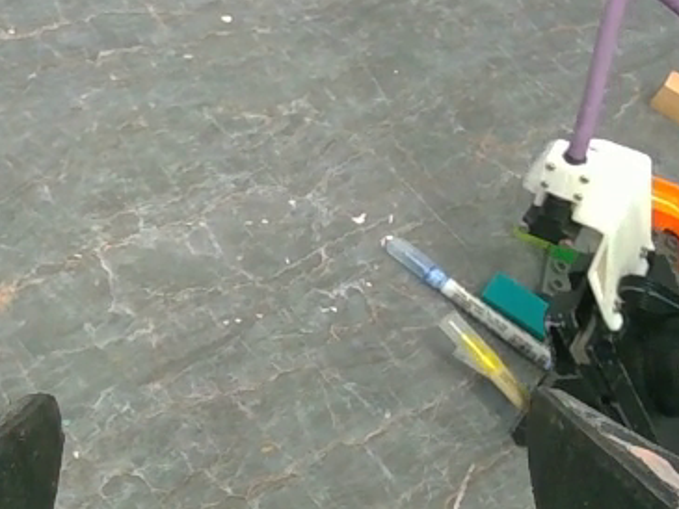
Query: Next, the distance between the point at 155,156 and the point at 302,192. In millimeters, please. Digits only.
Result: 99
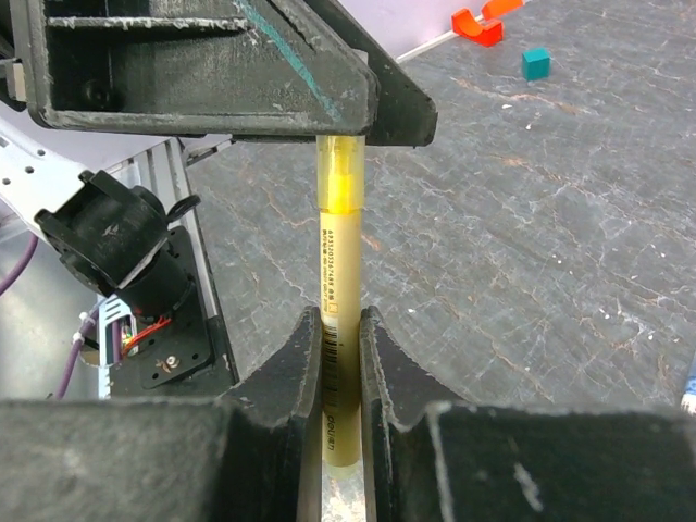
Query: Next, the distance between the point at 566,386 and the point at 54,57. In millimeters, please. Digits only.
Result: 344
